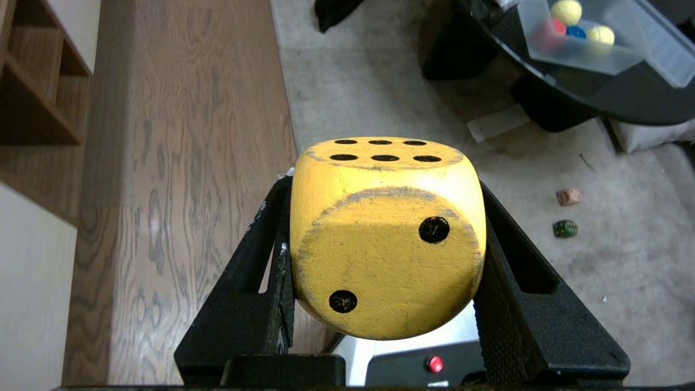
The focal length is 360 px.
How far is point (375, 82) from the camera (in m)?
1.138
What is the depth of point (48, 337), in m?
0.576
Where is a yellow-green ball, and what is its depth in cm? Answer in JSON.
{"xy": [599, 34], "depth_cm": 72.9}
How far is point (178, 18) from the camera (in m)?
1.040
